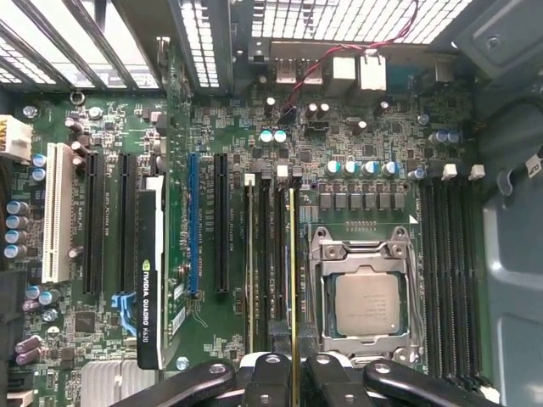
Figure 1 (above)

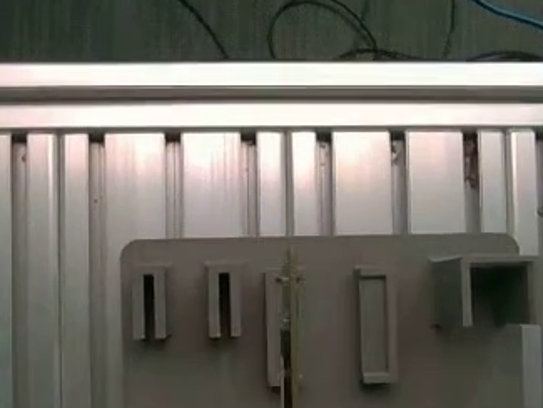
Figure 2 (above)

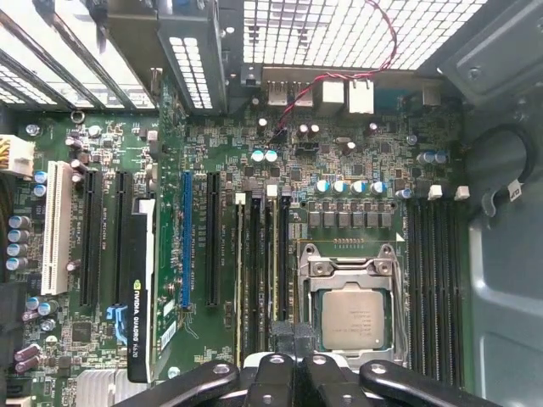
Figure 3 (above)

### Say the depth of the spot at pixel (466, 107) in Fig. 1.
Its depth is about 24.7 cm.

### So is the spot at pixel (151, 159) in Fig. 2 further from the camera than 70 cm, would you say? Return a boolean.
false

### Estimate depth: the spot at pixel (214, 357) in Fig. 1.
I'd say 21.8 cm.

